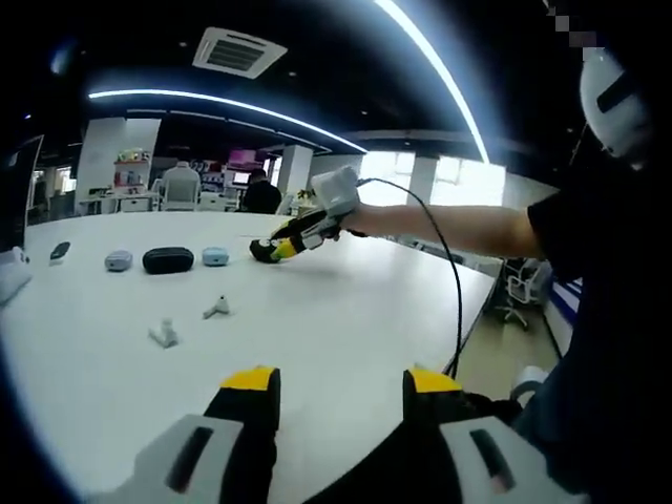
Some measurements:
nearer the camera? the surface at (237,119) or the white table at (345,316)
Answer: The white table at (345,316).
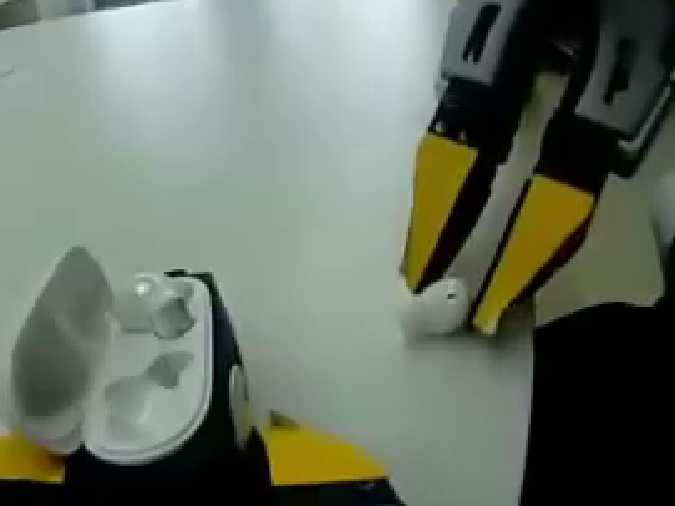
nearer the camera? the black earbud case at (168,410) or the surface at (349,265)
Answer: The black earbud case at (168,410).
